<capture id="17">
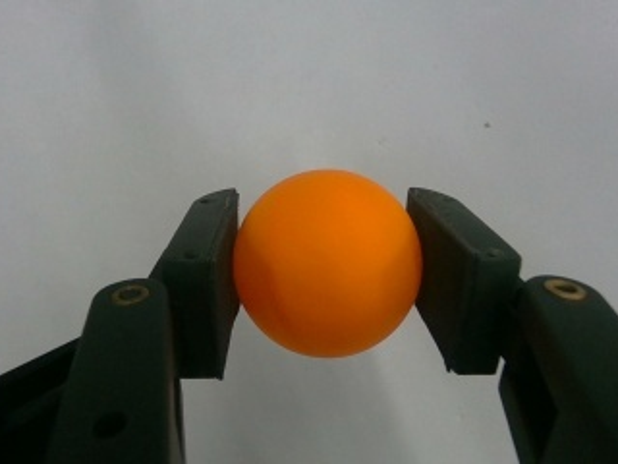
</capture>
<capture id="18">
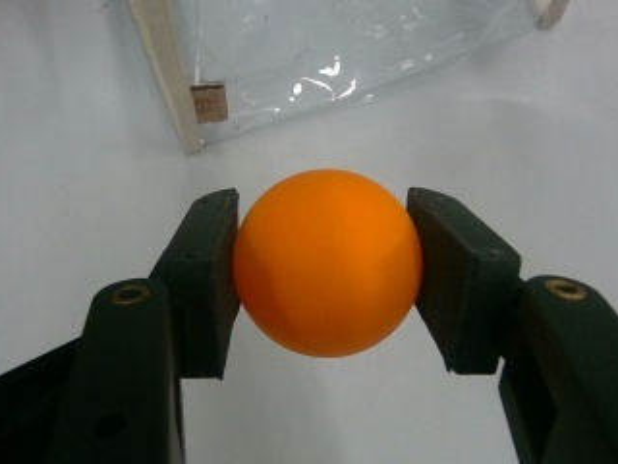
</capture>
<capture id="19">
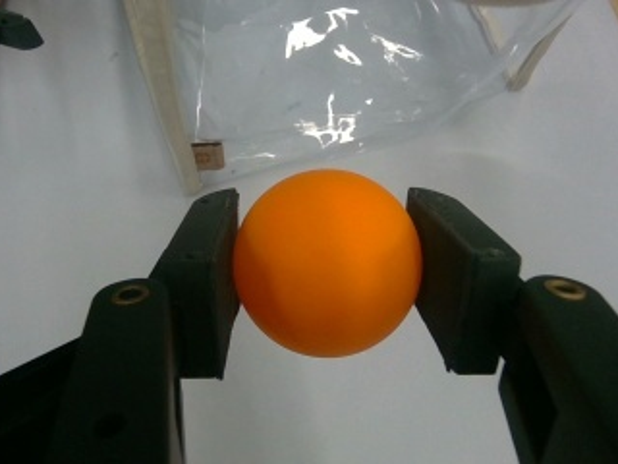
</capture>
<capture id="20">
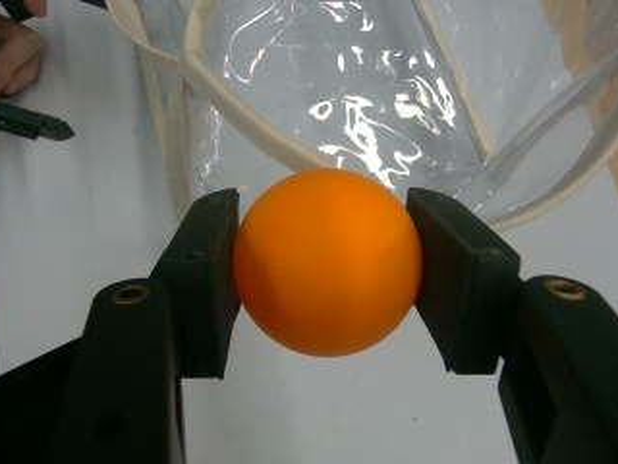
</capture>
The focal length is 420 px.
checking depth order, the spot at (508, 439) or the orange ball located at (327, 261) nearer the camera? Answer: orange ball located at (327, 261)
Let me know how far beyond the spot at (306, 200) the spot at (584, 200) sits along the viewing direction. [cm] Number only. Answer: 24.2
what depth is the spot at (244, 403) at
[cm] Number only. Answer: 29.9
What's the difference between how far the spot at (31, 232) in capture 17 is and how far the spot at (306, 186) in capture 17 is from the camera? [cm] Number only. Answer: 8.8
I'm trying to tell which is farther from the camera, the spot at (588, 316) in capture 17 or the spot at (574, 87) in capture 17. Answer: spot at (574, 87) in capture 17
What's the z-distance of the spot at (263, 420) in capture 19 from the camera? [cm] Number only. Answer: 26.1
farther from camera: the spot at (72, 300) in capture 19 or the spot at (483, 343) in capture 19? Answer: spot at (72, 300) in capture 19
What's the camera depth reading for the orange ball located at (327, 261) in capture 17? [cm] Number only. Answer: 8.5
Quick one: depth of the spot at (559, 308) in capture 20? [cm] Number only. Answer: 6.8
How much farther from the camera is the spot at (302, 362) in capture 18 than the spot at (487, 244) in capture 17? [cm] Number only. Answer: 16.0
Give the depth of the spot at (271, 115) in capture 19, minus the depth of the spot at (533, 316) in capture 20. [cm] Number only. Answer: 22.9
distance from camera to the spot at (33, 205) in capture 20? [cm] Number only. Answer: 32.3
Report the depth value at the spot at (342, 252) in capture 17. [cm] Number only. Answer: 8.5
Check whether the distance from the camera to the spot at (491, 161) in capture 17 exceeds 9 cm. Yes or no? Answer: Yes
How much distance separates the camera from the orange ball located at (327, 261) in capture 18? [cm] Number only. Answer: 8.5
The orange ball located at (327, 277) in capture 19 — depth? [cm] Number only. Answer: 8.4
